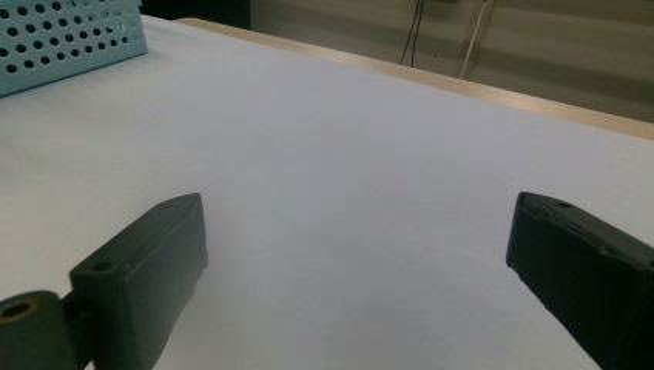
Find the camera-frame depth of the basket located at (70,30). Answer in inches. 13.7 inches.
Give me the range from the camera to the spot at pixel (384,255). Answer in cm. 20.2 centimetres.
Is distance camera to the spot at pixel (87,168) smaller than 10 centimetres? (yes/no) No.
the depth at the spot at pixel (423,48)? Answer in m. 1.401 metres.
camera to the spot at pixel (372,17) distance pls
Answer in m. 1.409 metres.
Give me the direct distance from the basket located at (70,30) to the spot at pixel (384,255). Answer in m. 0.394 metres.
